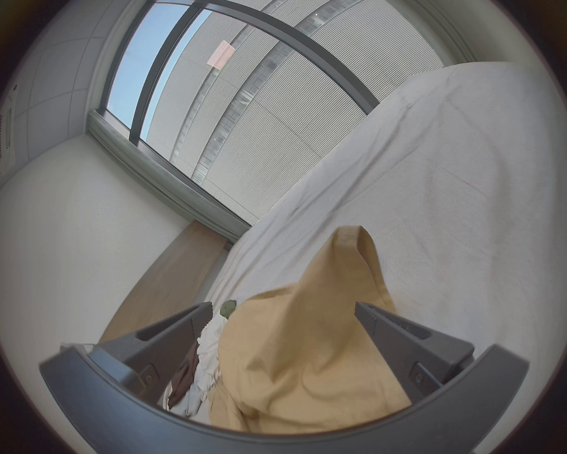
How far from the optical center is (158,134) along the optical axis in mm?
1049

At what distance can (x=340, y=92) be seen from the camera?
2.536 feet

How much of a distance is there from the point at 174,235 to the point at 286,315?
1.39 meters

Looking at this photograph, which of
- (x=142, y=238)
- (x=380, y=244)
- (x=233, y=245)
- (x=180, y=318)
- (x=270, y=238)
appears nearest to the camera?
(x=180, y=318)

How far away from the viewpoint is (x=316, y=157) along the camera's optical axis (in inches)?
40.87

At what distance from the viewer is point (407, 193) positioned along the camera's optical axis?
0.22 meters

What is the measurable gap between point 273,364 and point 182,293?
1065mm

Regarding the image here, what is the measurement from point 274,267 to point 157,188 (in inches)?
55.83

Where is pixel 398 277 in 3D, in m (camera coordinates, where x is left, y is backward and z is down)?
(-0.145, -0.159, 0.061)

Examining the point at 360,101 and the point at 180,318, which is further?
the point at 360,101

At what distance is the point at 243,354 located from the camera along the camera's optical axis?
237 millimetres

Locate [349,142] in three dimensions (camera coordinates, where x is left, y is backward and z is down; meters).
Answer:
(-0.318, -0.641, -0.409)

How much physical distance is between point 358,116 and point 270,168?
0.75 meters

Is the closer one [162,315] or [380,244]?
[380,244]

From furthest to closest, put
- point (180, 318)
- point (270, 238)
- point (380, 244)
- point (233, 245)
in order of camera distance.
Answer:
point (233, 245) > point (270, 238) > point (380, 244) > point (180, 318)

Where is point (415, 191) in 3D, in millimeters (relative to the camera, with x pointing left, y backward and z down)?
(-220, -202, -60)

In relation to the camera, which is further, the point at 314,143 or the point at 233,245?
the point at 233,245

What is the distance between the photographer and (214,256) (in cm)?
127.5

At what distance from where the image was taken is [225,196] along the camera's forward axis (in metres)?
1.33

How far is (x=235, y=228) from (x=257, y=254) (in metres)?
0.81

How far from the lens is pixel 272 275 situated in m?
0.45

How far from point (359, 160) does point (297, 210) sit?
305 mm

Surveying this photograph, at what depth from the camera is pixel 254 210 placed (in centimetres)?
136.1
